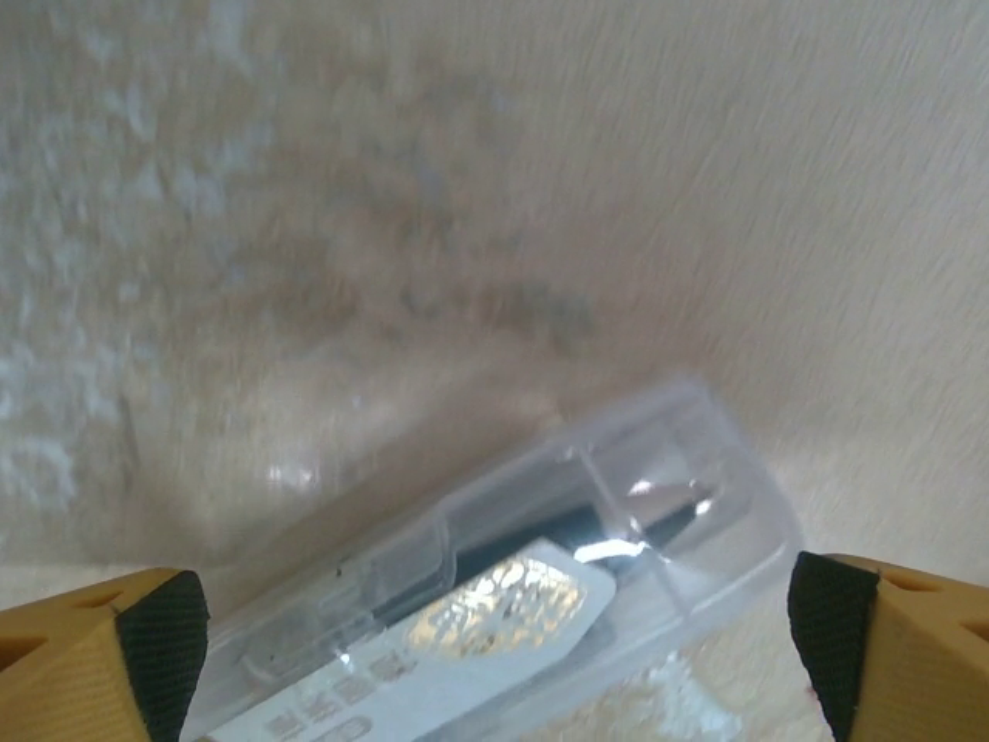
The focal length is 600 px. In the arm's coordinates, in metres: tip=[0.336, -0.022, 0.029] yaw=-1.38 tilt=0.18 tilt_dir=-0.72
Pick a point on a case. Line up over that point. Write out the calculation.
Case: pixel (620, 540)
Where the gripper would land: (485, 552)
Gap right in the image ≈ 0.026 m
Gap up in the image ≈ -0.004 m
Image right, in the arm's axes = (cos(yaw), sin(yaw)) = (cos(-1.38), sin(-1.38)) = (0.190, -0.982)
Image up, in the arm's axes = (-sin(yaw), cos(yaw)) = (0.982, 0.190)
Move = gap right · image right + gap up · image up = 0.026 · (0.190, -0.982) + (-0.004) · (0.982, 0.190) = (0.001, -0.026) m
Goal = tip + move = (0.336, -0.022) + (0.001, -0.026) = (0.337, -0.048) m
Distance to move = √(0.001² + (-0.026)²) = 0.026 m
Lined up before moving (within 0.02 m)? 0.026 ≥ 0.02, so no
